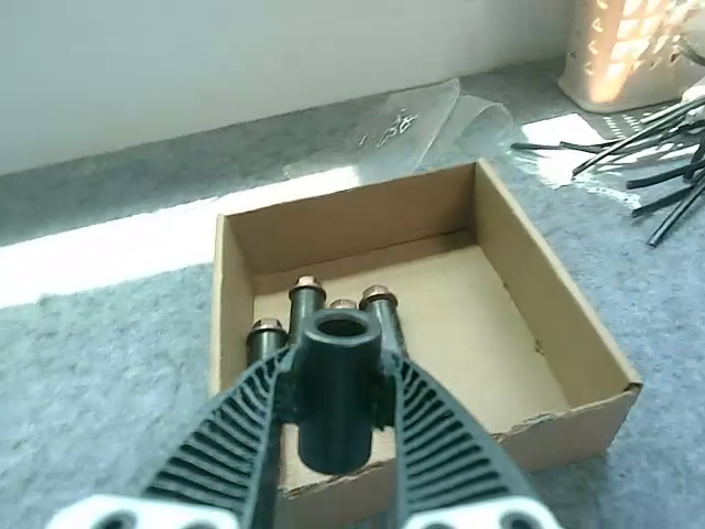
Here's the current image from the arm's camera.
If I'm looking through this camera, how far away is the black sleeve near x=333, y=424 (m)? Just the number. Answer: 0.115
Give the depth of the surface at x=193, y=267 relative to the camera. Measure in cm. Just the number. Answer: 32.0
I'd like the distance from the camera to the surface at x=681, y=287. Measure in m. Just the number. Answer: 0.268
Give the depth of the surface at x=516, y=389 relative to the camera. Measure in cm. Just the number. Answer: 23.3
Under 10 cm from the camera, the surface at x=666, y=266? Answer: No.
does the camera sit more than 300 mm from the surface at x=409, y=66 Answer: Yes.
